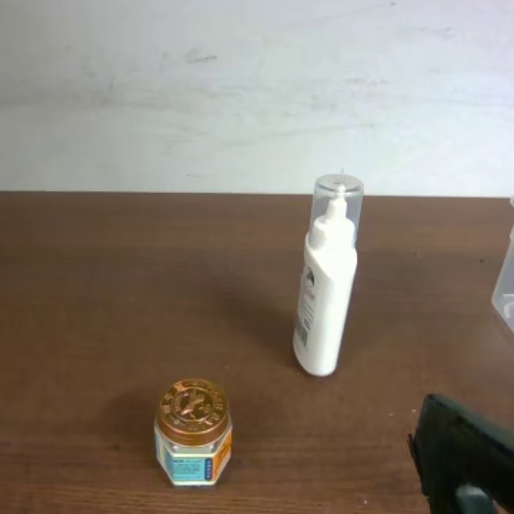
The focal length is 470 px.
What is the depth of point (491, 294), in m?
0.430
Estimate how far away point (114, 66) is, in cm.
56.4
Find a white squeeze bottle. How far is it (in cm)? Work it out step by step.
Position in the image: (329, 271)
Endpoints: (301, 277), (352, 283)
Size in the image = √((352 - 301)² + (283 - 277)²) = 51 px
Real size ≈ 3.3 cm
Distance from the camera = focal length × real size / size in the image = 470 × 3.3 / 51 = 30.4 cm
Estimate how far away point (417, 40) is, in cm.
52.7
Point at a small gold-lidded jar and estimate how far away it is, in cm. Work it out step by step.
Position in the image: (192, 429)
Endpoints: (193, 379), (193, 484)
Size in the image = 484 - 379 = 105 px
Real size ≈ 5.9 cm
Distance from the camera = focal length × real size / size in the image = 470 × 5.9 / 105 = 26.4 cm
